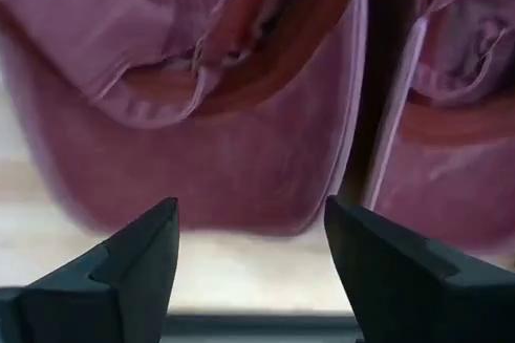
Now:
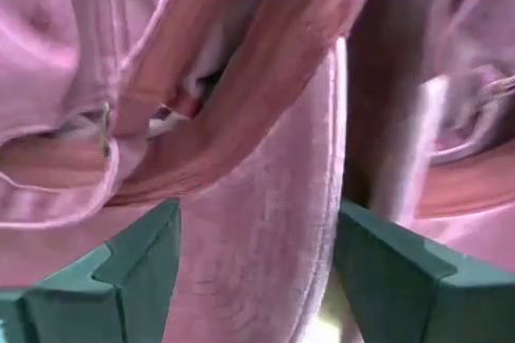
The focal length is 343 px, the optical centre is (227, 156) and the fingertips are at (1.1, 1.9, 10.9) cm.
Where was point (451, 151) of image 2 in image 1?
[459, 93]
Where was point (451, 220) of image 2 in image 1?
[453, 151]
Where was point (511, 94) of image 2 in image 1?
[507, 45]
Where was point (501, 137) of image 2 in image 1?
[506, 83]
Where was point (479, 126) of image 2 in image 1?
[481, 72]
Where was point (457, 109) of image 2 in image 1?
[467, 58]
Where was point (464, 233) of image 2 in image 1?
[463, 163]
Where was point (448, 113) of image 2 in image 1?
[459, 62]
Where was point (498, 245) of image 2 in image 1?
[492, 175]
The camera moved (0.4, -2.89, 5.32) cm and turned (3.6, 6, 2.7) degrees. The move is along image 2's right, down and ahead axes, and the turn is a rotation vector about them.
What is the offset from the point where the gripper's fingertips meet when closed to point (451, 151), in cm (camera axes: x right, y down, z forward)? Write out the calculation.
Match in image 1: (459, 93)
Lens distortion: small
With the camera's turn undone = (459, 93) rotated by (-3.6, -6, -2.7) degrees = (406, 109)
Shift in x = 406 - 451 = -45 px
Pixels from centre = 406 - 227 = 179 px
Depth = (focal length * move right - pixels from centre * move ahead) / shift = (343 * 0.4 - 179 * 5.32) / (-45) = (137.2 - 952.28) / (-45) = -815.08 / (-45) = 18.1 cm
Right of the camera ~ 12.0 cm
Down from the camera ~ -0.3 cm
Offset = (right, down, depth) - fingertips = (12.0, -0.3, 18.1) - (1.1, 1.9, 10.9) = (10.9, -2.2, 7.2) cm
Between the fingers? no
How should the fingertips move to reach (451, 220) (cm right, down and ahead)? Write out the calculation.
Match in image 1: (453, 151)
Lens distortion: small
With the camera's turn undone = (453, 151) rotated by (-3.6, -6, -2.7) degrees = (405, 163)
Shift in y = 163 - 220 = -57 px
Pixels from centre = 163 - 156 = 7 px
Depth = (focal length * move down - pixels from centre * move ahead) / shift = (343 * (-2.89) - 7 * 5.32) / (-57) = (-991.27 - 37.24) / (-57) = -1028.51 / (-57) = 18.0 cm
Right of the camera ~ 11.9 cm
Down from the camera ~ 3.4 cm
Offset = (right, down, depth) - fingertips = (11.9, 3.4, 18.0) - (1.1, 1.9, 10.9) = (10.8, 1.5, 7.1) cm
Between the fingers? no
